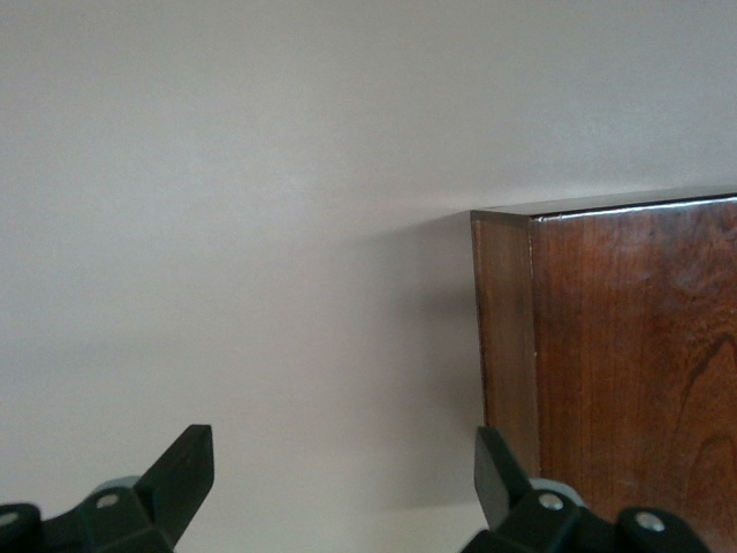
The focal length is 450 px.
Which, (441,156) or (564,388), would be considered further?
(441,156)

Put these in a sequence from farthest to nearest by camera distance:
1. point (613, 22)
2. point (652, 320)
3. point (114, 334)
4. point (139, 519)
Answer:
point (114, 334)
point (613, 22)
point (652, 320)
point (139, 519)

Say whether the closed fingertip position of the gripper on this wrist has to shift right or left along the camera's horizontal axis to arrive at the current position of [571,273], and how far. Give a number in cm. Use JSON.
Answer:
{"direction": "right", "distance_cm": 17.0}

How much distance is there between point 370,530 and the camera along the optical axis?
634 millimetres

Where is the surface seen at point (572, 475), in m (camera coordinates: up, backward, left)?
(-0.169, -0.385, -0.175)

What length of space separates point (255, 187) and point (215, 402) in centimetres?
29.2

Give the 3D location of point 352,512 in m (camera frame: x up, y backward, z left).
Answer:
(-0.327, -0.629, 0.027)

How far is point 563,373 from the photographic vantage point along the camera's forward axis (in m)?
0.369

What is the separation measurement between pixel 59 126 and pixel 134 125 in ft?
0.301

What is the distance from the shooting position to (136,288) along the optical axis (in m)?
0.574

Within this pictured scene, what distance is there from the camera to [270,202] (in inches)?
21.83

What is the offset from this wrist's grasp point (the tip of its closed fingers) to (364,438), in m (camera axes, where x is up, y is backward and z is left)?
(-0.152, -0.445, 0.000)

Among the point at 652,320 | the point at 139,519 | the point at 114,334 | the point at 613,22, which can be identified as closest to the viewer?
the point at 139,519

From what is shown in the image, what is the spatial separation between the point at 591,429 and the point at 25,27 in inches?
29.21

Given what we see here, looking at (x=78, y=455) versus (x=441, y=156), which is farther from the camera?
(x=78, y=455)

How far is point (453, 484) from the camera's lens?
62.1cm

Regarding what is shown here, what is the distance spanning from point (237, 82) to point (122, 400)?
44.2 cm

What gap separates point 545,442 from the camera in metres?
0.380

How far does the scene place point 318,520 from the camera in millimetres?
631

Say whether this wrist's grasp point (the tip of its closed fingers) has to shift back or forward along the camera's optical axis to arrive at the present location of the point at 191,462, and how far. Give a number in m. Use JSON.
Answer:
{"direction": "back", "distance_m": 0.032}

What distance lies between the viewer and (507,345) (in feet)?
1.467

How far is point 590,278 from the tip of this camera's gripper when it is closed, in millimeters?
274

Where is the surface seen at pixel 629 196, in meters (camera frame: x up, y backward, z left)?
(0.102, -0.531, -0.308)

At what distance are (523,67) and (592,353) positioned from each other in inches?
13.88

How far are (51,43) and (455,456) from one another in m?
0.725

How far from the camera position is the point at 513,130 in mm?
539

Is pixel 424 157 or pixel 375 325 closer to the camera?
pixel 424 157
